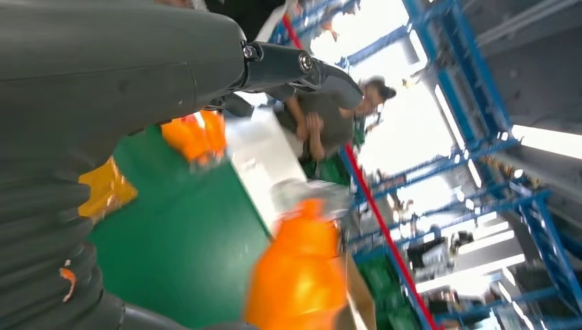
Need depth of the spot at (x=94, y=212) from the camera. 36.0 centimetres
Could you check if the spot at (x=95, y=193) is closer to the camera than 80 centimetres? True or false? true
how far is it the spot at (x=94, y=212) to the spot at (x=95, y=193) 2.6 centimetres
